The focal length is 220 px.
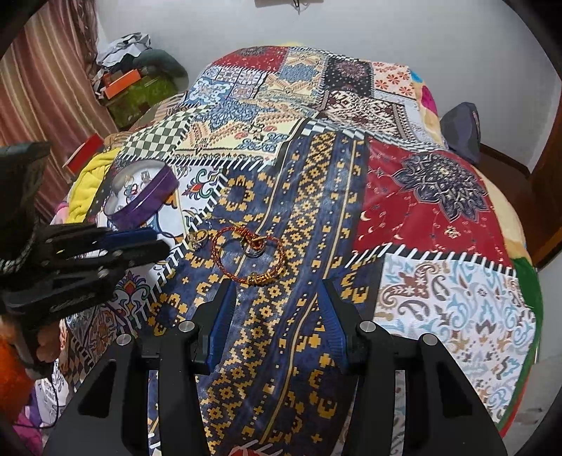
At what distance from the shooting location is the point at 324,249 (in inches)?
7.26

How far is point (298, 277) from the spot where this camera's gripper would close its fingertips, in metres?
0.050

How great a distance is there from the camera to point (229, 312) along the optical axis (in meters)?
0.101

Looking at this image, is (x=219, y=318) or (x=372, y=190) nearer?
(x=219, y=318)

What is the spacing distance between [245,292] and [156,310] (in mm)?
84

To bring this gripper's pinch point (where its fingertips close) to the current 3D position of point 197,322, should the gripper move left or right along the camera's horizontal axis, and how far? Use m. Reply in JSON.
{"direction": "left", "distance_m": 0.033}

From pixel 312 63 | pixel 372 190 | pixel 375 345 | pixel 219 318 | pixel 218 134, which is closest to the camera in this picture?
pixel 375 345

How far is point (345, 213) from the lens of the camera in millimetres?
197

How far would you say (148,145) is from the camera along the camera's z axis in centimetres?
30.3

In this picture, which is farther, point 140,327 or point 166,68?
point 166,68

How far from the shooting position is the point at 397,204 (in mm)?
166

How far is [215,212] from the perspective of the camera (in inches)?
8.88

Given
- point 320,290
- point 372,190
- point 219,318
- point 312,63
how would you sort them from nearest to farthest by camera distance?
point 219,318, point 320,290, point 372,190, point 312,63

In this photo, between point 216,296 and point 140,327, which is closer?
point 216,296

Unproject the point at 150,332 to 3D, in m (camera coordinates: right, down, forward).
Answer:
(-0.107, 0.087, 0.151)

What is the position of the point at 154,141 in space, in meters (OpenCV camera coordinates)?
(-0.201, -0.154, 0.303)

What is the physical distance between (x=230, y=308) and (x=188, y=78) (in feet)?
6.285

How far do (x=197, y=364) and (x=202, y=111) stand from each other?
38.7 cm

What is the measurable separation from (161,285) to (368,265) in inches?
6.94

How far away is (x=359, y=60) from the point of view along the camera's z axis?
53.0 cm

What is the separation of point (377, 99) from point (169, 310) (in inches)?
24.41

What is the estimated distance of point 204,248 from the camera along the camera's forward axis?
19.7 centimetres

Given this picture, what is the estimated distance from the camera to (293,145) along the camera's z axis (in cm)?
22.5

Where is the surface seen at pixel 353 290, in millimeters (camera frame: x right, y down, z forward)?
(52, 38, 131)

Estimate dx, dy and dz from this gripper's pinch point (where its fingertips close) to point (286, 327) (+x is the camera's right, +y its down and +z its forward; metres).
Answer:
(0.008, 0.033, 0.018)

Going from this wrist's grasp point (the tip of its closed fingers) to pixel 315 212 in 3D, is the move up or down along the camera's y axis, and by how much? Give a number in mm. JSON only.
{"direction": "up", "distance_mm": 55}

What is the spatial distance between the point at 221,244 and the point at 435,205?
0.637 feet
